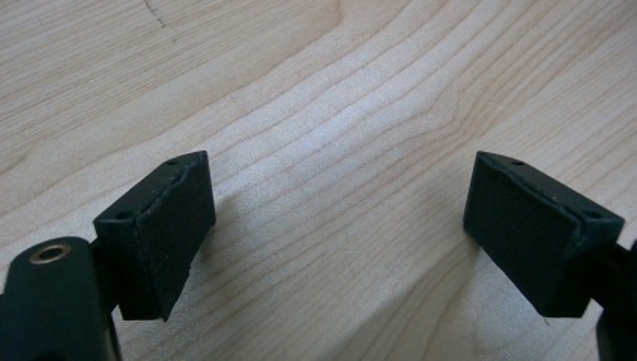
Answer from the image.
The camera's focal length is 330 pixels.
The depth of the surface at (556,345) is 8.9 centimetres.
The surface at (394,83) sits 12.7 centimetres from the camera.
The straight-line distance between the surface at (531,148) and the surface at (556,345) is 6.4 centimetres.
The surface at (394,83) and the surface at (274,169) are 5.8 centimetres apart.
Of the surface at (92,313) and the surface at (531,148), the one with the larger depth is the surface at (531,148).
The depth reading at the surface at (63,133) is 11.4 centimetres.
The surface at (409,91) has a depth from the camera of 12.5 centimetres.
